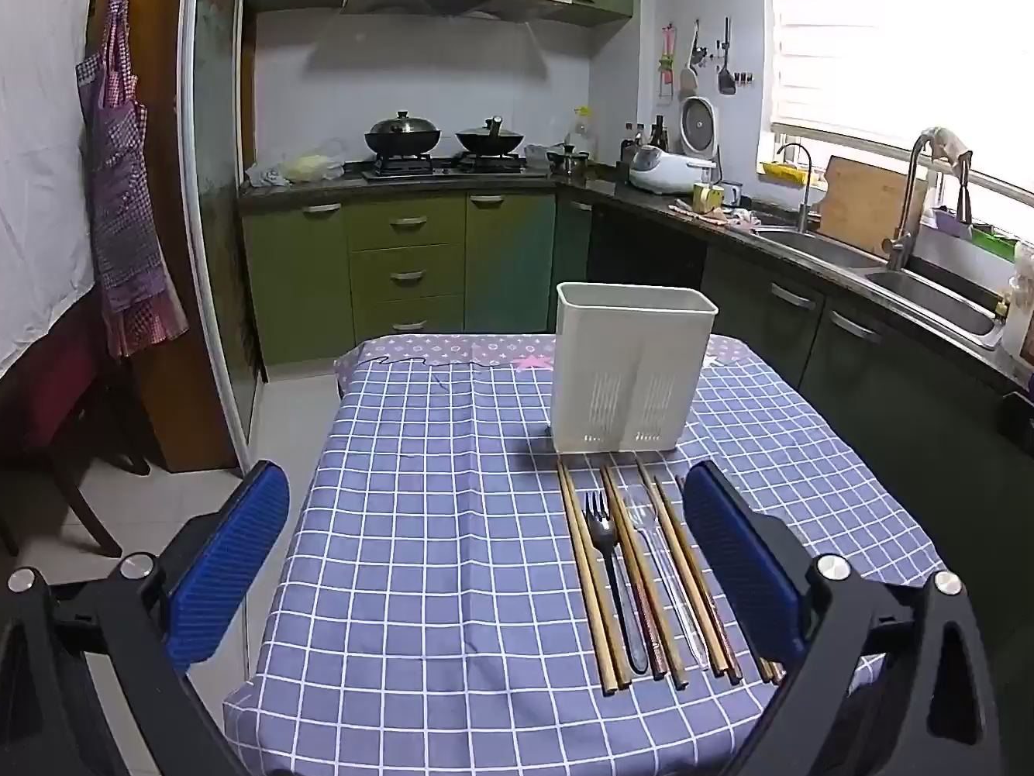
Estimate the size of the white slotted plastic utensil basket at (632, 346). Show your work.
Physical size ~ 16.5 cm
Opposite edges: (629, 451), (638, 285)
Apparent size = sqrt((638 - 629)**2 + (451 - 285)**2) = 166 px
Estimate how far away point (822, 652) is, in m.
0.042
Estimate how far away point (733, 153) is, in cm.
161.1
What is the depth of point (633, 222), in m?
1.486
